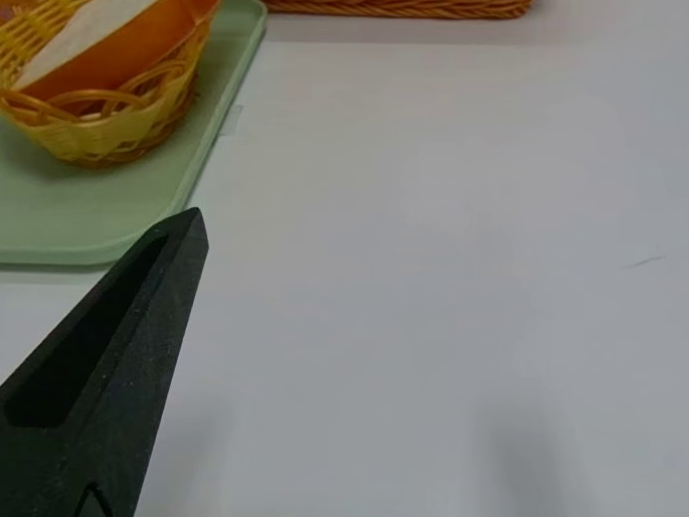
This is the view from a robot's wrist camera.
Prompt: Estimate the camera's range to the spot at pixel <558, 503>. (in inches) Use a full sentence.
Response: From where the picture was taken, the spot at pixel <558, 503> is about 7.2in away.

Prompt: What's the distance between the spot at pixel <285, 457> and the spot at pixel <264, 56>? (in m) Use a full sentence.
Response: distance from the spot at pixel <285, 457> to the spot at pixel <264, 56> is roughly 0.275m

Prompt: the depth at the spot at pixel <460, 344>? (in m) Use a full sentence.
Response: The camera is separated from the spot at pixel <460, 344> by 0.228m.

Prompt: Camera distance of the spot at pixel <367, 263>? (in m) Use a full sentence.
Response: The distance between the lens and the spot at pixel <367, 263> is 0.262m.

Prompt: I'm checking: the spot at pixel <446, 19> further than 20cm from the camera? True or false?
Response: True.

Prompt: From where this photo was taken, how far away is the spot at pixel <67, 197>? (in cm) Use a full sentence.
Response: Along the camera's viewing axis, the spot at pixel <67, 197> is 30.1cm out.

